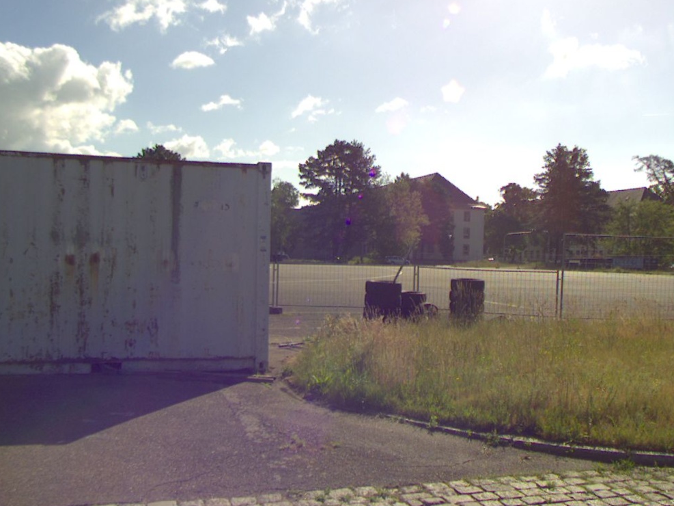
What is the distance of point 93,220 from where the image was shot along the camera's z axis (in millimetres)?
8121

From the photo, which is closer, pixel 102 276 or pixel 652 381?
pixel 652 381

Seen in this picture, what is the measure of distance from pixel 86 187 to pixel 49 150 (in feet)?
1.89

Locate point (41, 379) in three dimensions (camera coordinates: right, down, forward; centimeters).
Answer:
(-330, 136, 742)

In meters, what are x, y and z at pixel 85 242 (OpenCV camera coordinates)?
(-3.02, -0.12, 8.03)

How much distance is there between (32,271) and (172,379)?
6.81 feet

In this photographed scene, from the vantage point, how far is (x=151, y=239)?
829 centimetres

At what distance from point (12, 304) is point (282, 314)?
8.35 m

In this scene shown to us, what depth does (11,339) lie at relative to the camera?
7817 millimetres

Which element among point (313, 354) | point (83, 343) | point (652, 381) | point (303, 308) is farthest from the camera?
point (303, 308)

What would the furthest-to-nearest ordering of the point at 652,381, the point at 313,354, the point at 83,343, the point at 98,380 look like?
the point at 313,354, the point at 83,343, the point at 98,380, the point at 652,381

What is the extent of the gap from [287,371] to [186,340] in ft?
4.37

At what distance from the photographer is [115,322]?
8.18 metres

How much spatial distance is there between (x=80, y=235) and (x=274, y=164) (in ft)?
8.31

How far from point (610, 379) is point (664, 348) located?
11.9 feet

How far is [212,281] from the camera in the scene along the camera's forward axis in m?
8.52

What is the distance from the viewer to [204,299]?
8485mm

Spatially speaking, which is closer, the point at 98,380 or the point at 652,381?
the point at 652,381

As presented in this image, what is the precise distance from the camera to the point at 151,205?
27.2ft

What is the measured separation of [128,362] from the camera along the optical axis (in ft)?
27.0

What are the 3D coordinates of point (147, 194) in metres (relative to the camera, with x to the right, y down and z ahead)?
(-2.35, -0.69, 8.30)

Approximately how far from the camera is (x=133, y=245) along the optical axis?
27.0ft

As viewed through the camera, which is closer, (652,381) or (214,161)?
(652,381)
